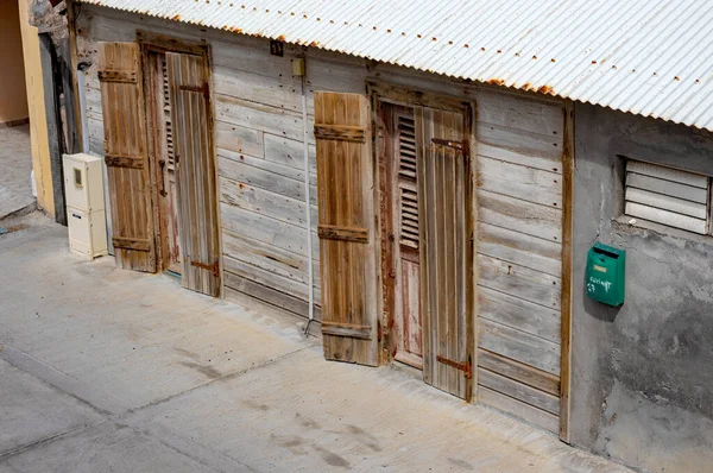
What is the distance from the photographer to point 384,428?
941 cm

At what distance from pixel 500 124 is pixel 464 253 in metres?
1.01

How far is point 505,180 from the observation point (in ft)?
29.9

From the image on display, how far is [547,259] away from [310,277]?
103 inches

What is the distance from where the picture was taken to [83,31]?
12633mm

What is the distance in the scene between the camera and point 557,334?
8969mm

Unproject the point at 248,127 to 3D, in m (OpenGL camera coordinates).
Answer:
(-0.90, 0.91, -11.17)

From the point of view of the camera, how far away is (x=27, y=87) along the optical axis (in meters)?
14.4

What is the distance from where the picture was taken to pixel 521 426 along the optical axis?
936 cm

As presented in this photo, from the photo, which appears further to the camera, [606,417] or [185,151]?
[185,151]

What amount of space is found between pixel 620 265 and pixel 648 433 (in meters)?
1.11

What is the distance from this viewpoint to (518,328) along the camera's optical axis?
9.26 m

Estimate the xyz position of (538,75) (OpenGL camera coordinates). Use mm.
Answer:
(1163, 1027, -8477)

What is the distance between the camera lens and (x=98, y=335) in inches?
441

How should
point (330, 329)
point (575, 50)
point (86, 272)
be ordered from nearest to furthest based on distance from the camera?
point (575, 50), point (330, 329), point (86, 272)

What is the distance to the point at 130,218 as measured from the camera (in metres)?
12.6

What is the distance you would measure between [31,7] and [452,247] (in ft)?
19.7

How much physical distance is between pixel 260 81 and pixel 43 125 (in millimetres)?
4064

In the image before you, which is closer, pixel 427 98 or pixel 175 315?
pixel 427 98

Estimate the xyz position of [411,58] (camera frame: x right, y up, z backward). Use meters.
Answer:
(0.39, 1.24, -9.27)

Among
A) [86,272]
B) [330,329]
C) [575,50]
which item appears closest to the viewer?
[575,50]

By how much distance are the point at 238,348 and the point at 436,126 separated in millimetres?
2689

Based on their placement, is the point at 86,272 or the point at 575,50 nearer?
the point at 575,50
